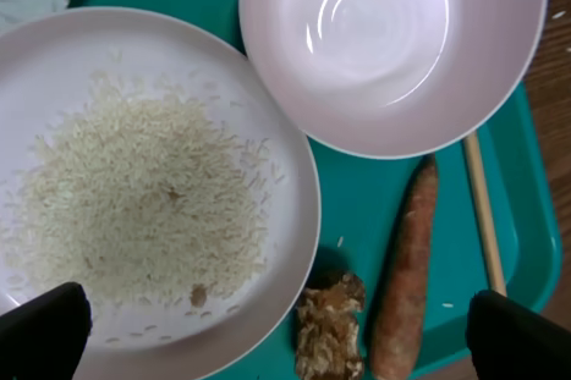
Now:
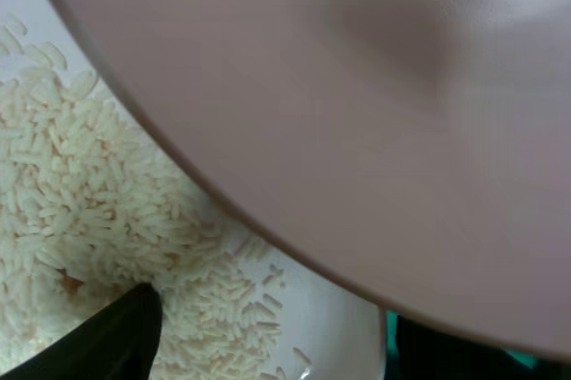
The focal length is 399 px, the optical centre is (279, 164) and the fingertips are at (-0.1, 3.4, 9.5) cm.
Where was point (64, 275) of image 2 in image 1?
[171, 191]
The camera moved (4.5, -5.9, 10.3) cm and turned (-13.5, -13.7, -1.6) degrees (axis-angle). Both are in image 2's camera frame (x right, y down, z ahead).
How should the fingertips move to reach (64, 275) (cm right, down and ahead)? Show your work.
Match in image 1: (171, 191)
Lens distortion: small
Corrected for the turn = (171, 191) rotated by (13.5, 13.7, 1.6) degrees = (269, 95)
Parallax in x = 269 - 64 = 205 px
Pixels from centre = 269 - 279 = -10 px
Depth = (focal length · move right - pixels from centre · move ahead) / parallax = (399 · 4.5 - (-10) · 10.3) / 205 = (1795.5 - (-103)) / 205 = 1898.5 / 205 = 9.3 cm
Right of the camera = (x - centre x) · depth / focal length = (64 - 279) · 9.3 / 399 = -5.0 cm
Down from the camera = (y - centre y) · depth / focal length = (275 - 164) · 9.3 / 399 = 2.6 cm
Offset = (right, down, depth) - fingertips = (-5.0, 2.6, 9.3) - (-0.1, 3.4, 9.5) = (-4.9, -0.8, -0.2) cm
Would closing now pinch that exact spot? maybe
